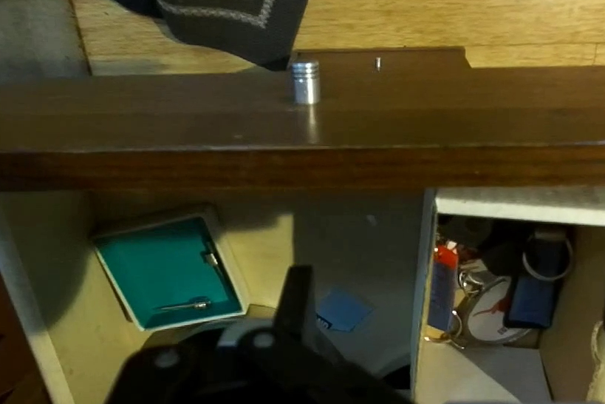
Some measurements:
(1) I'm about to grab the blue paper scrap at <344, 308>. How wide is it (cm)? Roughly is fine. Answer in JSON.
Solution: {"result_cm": 3}
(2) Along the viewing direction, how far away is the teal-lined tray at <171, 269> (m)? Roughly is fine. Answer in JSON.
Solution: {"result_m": 0.33}
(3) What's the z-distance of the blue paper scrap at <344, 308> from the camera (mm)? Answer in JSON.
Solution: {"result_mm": 343}
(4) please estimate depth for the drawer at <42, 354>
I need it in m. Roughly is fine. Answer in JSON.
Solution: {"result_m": 0.28}
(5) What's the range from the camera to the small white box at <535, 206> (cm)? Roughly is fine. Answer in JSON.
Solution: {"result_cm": 22}
